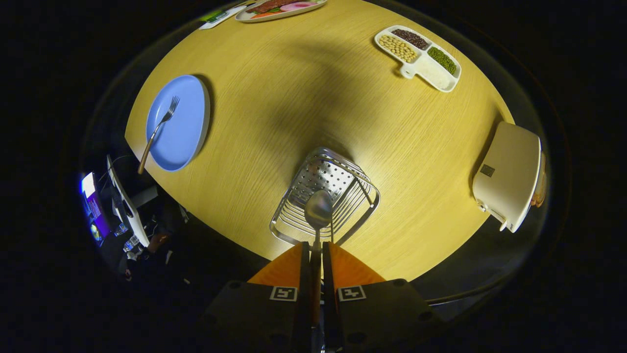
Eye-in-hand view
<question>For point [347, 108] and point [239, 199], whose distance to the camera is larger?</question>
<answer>point [239, 199]</answer>
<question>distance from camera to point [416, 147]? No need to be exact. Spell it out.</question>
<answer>two hundred millimetres</answer>
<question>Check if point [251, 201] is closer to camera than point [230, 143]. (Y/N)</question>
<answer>N</answer>
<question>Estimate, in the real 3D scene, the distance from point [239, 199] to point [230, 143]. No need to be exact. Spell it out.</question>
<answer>one hundred twelve millimetres</answer>
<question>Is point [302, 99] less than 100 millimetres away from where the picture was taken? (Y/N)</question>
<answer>N</answer>
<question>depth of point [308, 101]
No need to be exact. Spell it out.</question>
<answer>one hundred ninety-two millimetres</answer>
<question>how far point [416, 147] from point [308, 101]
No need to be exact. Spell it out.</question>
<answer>one hundred seventy-one millimetres</answer>
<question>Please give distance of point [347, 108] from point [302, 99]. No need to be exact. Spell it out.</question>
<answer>sixty-one millimetres</answer>
